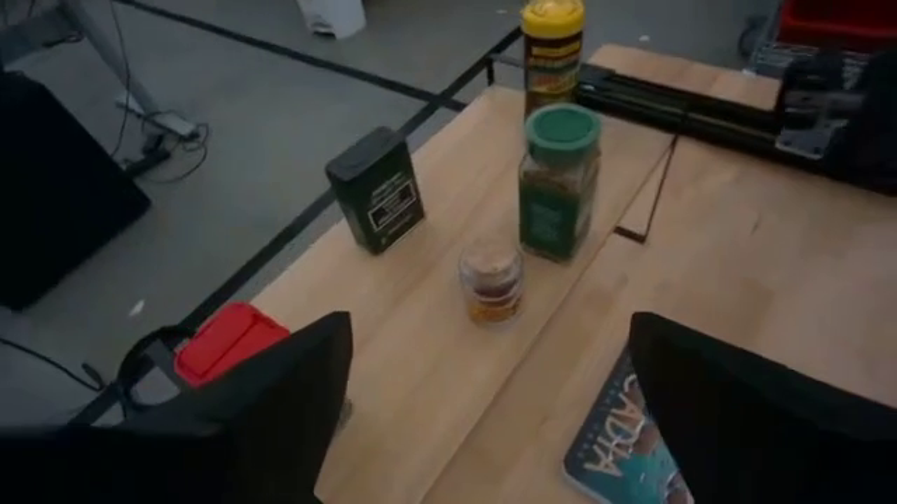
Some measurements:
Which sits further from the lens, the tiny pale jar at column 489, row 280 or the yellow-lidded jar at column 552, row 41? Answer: the yellow-lidded jar
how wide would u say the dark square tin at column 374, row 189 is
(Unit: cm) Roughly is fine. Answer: 6 cm
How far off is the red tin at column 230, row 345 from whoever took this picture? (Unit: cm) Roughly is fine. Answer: 23 cm
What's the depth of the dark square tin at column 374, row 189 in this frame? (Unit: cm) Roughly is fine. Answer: 32 cm
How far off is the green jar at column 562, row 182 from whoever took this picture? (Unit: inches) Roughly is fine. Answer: 11 in
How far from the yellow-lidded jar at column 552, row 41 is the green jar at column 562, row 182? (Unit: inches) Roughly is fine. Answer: 6 in
